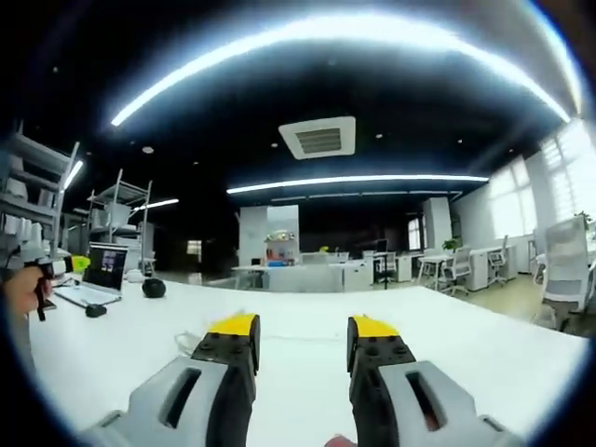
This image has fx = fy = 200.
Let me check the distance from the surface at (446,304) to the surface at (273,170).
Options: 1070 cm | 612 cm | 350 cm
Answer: 350 cm
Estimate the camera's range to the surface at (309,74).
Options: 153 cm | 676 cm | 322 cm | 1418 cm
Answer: 153 cm
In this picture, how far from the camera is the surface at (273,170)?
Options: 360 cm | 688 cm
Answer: 360 cm
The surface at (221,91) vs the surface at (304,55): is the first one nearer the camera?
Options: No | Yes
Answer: No
